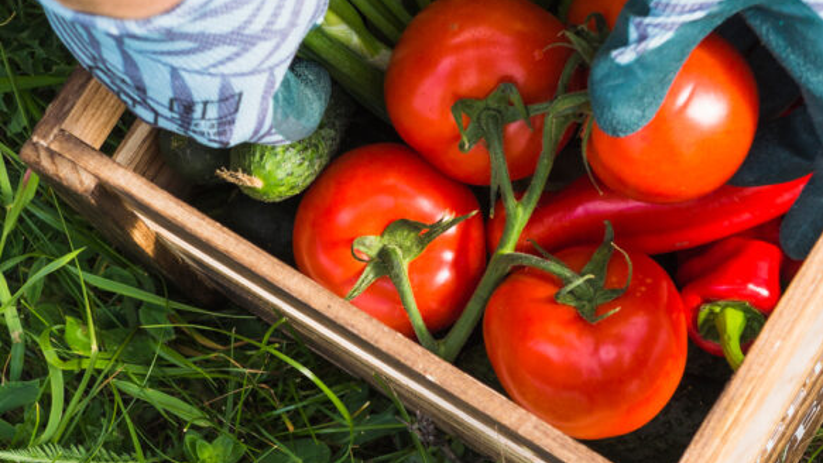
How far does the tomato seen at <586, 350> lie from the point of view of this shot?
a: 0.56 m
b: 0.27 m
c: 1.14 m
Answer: a
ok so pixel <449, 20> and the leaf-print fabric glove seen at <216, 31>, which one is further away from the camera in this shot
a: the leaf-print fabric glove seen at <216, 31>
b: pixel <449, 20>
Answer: b
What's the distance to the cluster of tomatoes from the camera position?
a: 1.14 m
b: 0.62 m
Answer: b
